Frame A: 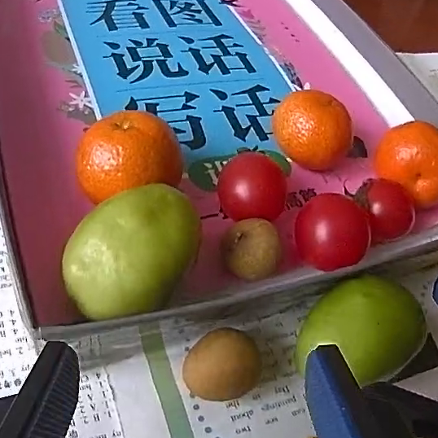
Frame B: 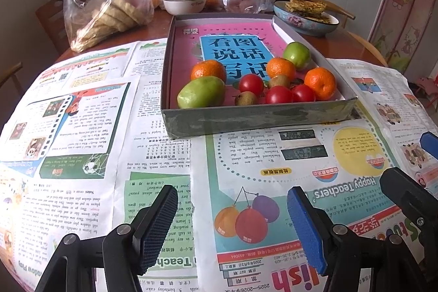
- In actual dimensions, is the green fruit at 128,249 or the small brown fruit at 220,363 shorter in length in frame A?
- The small brown fruit.
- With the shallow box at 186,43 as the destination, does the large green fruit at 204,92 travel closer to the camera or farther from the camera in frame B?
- Farther.
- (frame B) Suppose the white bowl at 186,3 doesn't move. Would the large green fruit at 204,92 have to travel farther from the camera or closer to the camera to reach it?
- Farther.
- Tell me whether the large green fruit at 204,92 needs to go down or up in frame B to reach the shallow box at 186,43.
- Up.
